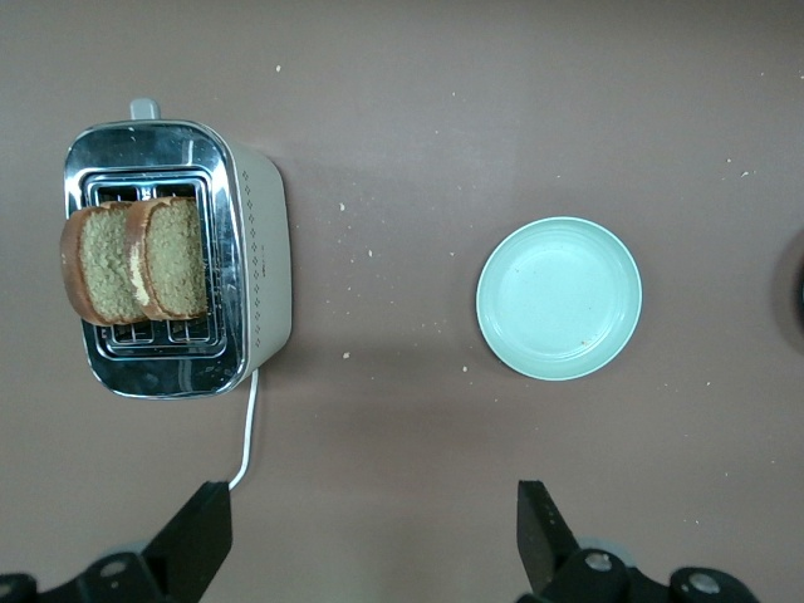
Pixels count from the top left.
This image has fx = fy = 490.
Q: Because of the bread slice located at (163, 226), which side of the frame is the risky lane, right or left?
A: left
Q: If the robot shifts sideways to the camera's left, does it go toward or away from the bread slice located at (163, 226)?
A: toward
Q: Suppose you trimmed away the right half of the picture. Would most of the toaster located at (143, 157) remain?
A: yes
